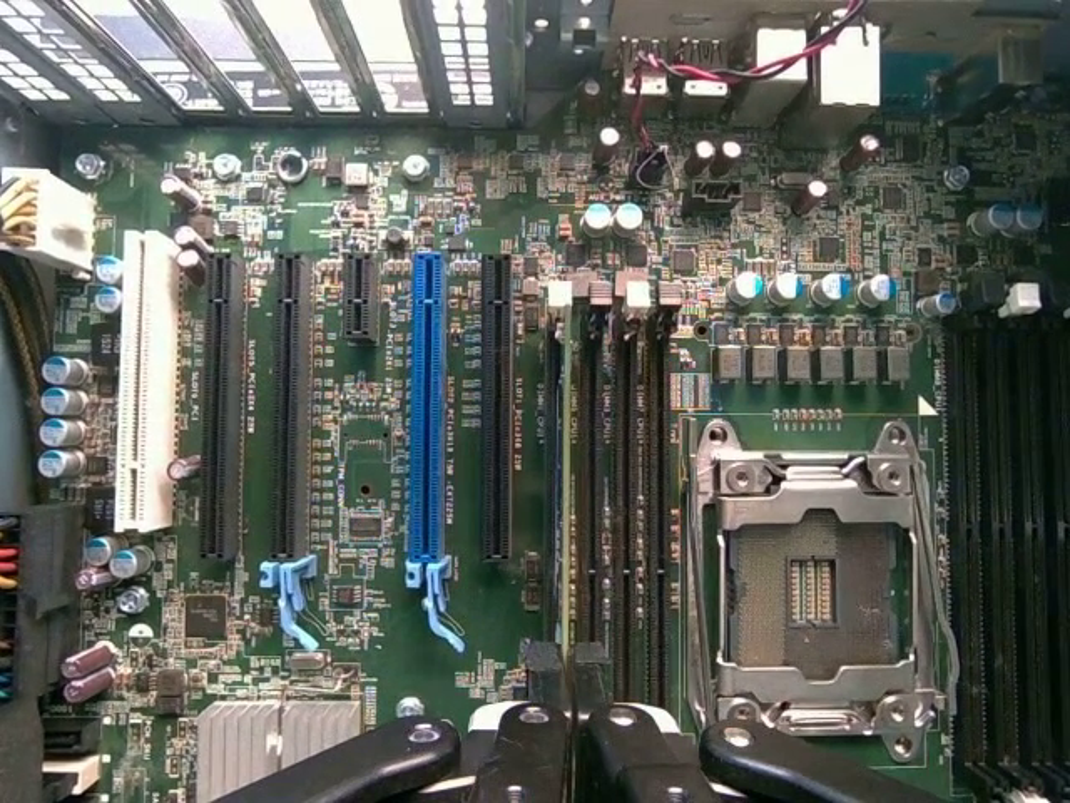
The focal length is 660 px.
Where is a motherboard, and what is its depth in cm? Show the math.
Pixel: (473, 397)
Edge pixels: (55, 454), (947, 450)
Size in the image = sqrt((947 - 55)**2 + (454 - 450)**2) = 892 px
True size ~ 27.2 cm
Distance from the camera = focal length * true size / size in the image = 660 * 27.2 / 892 = 20.1 cm
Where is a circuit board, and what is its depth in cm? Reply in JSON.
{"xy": [499, 193], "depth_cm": 20.7}
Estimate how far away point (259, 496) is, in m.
0.201
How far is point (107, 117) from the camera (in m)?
0.201
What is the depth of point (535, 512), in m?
0.202
